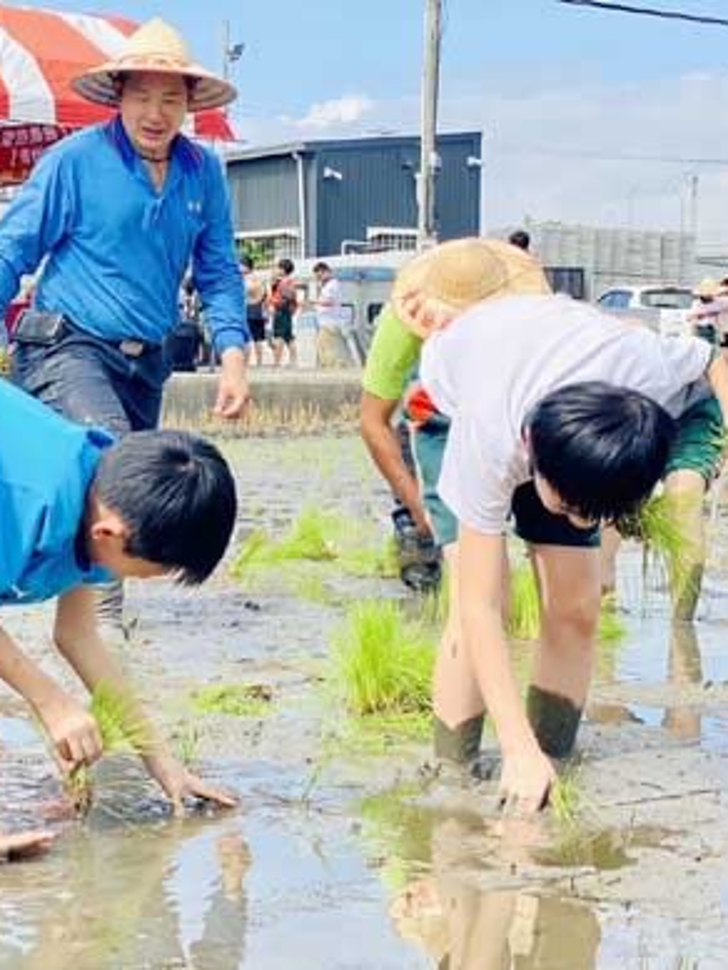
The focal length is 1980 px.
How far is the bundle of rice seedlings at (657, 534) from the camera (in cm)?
553.9
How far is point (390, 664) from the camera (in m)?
4.906
